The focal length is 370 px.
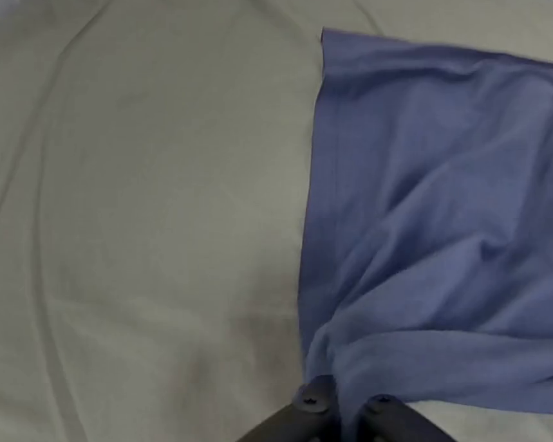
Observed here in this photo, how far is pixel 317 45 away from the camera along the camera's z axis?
1.300ft

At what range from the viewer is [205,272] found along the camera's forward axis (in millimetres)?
227

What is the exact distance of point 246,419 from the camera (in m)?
0.171

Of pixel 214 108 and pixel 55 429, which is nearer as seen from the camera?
pixel 55 429

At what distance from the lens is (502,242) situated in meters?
0.213

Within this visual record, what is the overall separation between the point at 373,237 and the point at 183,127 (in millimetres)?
193

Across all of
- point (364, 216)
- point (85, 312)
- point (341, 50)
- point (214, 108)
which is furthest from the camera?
point (341, 50)

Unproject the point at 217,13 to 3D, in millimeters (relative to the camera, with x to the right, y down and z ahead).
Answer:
(-96, -298, 476)

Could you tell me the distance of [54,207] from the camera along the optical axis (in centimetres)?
26.7

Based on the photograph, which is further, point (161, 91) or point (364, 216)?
point (161, 91)

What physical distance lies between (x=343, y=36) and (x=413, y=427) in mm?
432

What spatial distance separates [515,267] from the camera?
0.201 metres

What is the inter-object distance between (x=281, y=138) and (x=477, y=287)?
0.190m

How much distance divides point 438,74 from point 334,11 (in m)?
0.220

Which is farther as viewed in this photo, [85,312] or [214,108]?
[214,108]

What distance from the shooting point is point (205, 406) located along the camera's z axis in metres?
0.176

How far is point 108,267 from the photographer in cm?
23.2

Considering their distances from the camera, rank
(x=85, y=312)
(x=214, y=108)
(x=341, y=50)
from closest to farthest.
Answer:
1. (x=85, y=312)
2. (x=214, y=108)
3. (x=341, y=50)

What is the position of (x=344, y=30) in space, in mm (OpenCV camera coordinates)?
(79, -245, 422)

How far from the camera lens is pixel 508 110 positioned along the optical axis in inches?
11.75

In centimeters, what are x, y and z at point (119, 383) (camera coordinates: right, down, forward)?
(-9.2, 9.0, 18.5)

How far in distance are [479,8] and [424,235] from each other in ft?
1.922

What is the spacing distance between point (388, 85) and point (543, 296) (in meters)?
0.242
